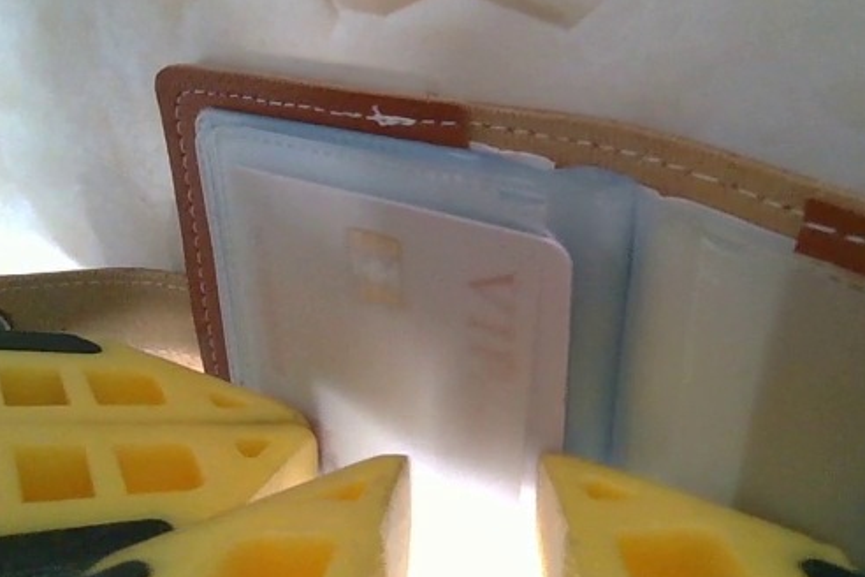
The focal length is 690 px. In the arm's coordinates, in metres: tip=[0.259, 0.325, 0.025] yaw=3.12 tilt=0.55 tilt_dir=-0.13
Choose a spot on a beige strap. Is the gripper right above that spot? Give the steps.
Beige strap: at (14, 298)
Where the gripper would land: (487, 473)
Gap right in the image ≈ -0.098 m
Gap up in the image ≈ 0.005 m
Image right, in the arm's axes = (cos(yaw), sin(yaw)) = (cos(3.12), sin(3.12)) = (-1.000, 0.022)
Image up, in the arm's axes = (-sin(yaw), cos(yaw)) = (-0.022, -1.000)
Move = gap right × image right + gap up × image up = -0.098 × (-1.000, 0.022) + 0.005 × (-0.022, -1.000) = (0.098, -0.007) m
Goal = tip + move = (0.259, 0.325) + (0.098, -0.007) = (0.357, 0.318) m
Distance to move = √(0.098² + (-0.007)²) = 0.098 m
Lined up (within 0.02 m)? 0.098 ≥ 0.02, so no
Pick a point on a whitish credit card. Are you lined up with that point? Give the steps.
Whitish credit card: at (421, 306)
Where the gripper would land: (487, 473)
Gap right in the image ≈ -0.011 m
Gap up in the image ≈ 0.024 m
Image right, in the arm's axes = (cos(yaw), sin(yaw)) = (cos(3.12), sin(3.12)) = (-1.000, 0.022)
Image up, in the arm's axes = (-sin(yaw), cos(yaw)) = (-0.022, -1.000)
Move = gap right × image right + gap up × image up = -0.011 × (-1.000, 0.022) + 0.024 × (-0.022, -1.000) = (0.010, -0.024) m
Goal = tip + move = (0.259, 0.325) + (0.010, -0.024) = (0.269, 0.301) m
Distance to move = √(0.010² + (-0.024)²) = 0.026 m
Lined up (within 0.02 m)? 0.026 ≥ 0.02, so no
